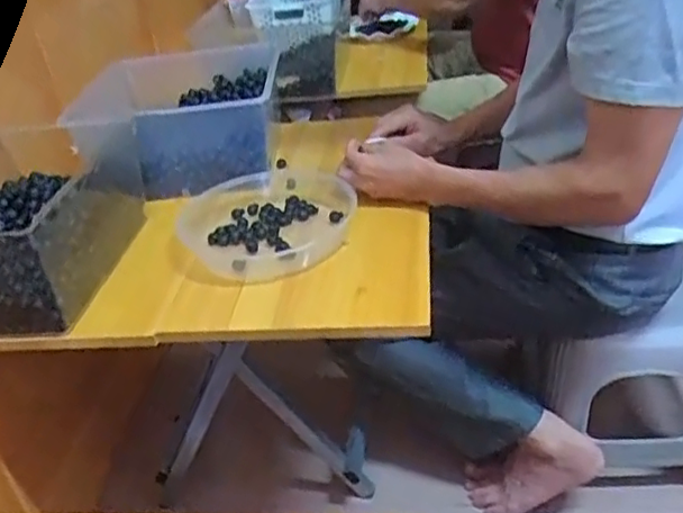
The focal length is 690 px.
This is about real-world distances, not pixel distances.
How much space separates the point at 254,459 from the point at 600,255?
0.784 m

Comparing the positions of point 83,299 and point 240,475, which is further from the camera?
point 240,475

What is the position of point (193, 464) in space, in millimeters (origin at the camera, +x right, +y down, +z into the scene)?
(-279, 391, 1296)

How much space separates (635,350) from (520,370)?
0.541 feet

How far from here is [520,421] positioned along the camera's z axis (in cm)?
101.2

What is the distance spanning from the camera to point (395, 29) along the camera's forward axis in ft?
5.375

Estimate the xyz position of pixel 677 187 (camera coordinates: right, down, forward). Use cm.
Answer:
(40.6, -8.3, 82.9)

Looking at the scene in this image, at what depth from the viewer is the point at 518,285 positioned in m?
0.914

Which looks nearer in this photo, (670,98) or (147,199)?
(670,98)

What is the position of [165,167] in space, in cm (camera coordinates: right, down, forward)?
(-25.8, -13.1, 100.9)

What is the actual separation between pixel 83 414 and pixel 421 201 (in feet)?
2.295

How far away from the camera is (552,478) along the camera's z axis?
3.368 ft

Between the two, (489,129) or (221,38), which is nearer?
(489,129)

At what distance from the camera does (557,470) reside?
1.017m

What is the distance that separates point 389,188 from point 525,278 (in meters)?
0.215

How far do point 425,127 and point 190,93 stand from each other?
0.423 metres

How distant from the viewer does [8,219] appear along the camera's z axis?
80.6cm

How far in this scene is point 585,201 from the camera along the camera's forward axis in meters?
0.789

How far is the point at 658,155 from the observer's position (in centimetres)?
77.8

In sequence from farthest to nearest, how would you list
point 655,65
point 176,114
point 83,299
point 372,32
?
point 372,32 > point 176,114 > point 83,299 > point 655,65

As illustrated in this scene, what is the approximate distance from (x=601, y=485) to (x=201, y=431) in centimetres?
69.9

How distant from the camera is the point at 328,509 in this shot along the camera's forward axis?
116.1 centimetres

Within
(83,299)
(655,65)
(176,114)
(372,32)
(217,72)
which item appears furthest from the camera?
(372,32)
